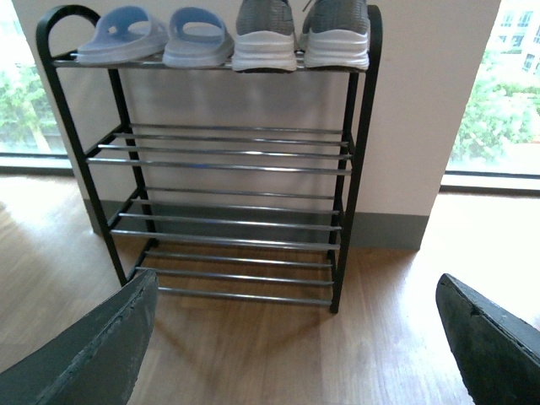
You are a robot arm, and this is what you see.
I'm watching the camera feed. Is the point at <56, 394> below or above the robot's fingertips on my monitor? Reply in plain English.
In the shot, the point at <56, 394> is below the robot's fingertips.
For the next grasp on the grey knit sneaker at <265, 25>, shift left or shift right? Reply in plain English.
Hmm, left.
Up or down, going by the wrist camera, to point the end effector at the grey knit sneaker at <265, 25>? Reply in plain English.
Move up in the image.
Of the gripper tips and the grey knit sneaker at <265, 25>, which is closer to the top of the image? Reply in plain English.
The grey knit sneaker at <265, 25> is closer to the top edge than the gripper tips.
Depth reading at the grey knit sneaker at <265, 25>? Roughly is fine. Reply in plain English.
Approximately 448 mm.
